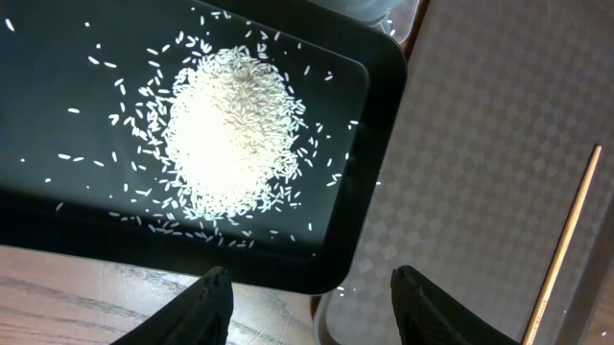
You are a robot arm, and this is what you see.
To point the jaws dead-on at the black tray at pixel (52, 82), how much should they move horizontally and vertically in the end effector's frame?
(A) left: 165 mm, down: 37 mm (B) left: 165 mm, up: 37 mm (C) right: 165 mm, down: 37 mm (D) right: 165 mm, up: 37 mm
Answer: B
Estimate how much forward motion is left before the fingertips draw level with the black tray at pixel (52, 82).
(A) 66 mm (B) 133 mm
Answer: B
